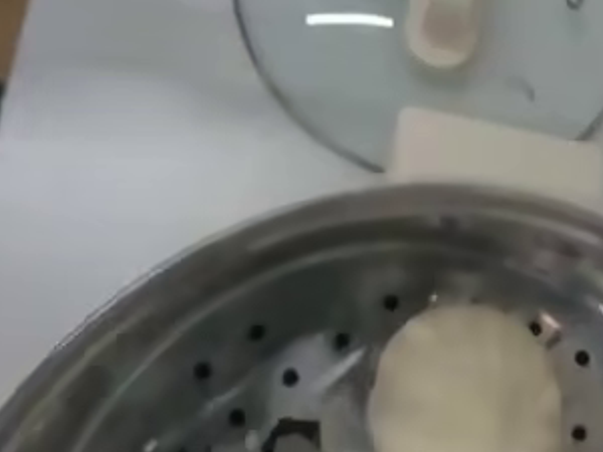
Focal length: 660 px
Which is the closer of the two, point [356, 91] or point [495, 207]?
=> point [495, 207]
